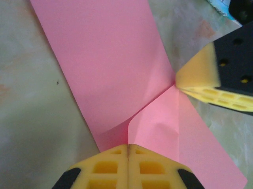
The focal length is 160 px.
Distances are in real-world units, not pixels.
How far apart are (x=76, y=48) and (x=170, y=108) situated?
0.086 m

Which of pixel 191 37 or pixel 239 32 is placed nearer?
pixel 239 32

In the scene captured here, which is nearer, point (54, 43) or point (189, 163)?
point (54, 43)

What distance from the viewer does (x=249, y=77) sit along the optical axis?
0.098 meters

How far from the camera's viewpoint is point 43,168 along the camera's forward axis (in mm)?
76

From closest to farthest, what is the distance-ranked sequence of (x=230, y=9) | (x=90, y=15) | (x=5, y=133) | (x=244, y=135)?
(x=5, y=133) → (x=90, y=15) → (x=230, y=9) → (x=244, y=135)

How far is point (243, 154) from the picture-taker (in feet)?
0.587

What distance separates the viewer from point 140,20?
14.3cm

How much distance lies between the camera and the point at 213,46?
4.42 inches

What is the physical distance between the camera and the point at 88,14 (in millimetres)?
113

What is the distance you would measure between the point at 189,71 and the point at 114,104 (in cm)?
6.7

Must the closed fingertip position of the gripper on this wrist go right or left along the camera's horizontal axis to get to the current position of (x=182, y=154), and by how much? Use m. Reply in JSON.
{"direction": "right", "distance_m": 0.044}

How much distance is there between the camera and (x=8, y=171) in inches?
2.70

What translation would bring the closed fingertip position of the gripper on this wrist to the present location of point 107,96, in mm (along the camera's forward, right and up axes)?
(8, -14, 29)

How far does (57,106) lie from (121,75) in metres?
0.049

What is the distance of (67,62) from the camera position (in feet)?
0.315

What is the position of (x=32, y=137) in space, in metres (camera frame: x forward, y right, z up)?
(0.077, -0.046, -0.022)

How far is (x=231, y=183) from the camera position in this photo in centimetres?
15.1

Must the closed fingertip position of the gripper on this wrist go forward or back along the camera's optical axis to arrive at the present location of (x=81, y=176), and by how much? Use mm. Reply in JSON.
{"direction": "back", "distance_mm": 37}

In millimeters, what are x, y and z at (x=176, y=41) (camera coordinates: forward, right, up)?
(165, 54, 57)

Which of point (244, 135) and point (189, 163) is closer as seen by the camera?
point (189, 163)

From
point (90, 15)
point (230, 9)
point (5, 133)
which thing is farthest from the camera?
point (230, 9)

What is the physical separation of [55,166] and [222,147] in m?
0.159

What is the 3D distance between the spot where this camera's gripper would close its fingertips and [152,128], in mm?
27

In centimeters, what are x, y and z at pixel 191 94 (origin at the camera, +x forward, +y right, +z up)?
(13.7, 5.8, 0.0)

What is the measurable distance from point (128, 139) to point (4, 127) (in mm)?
68

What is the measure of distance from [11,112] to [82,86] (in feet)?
0.126
